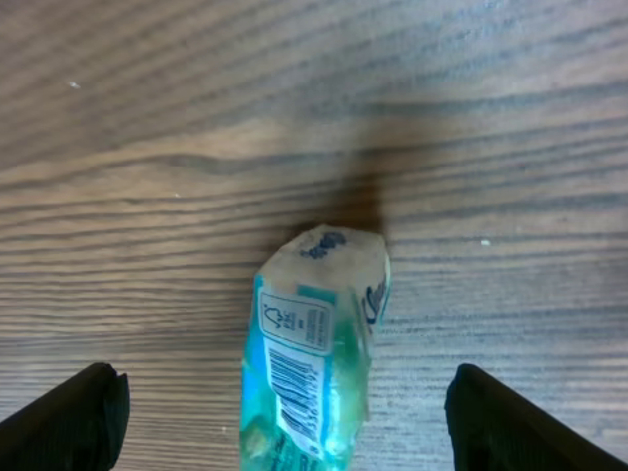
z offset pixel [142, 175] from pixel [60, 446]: 3 inches
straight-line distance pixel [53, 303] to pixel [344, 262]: 5 inches
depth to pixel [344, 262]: 4 inches
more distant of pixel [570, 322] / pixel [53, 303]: pixel [53, 303]
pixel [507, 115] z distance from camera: 5 inches
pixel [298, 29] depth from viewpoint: 5 inches
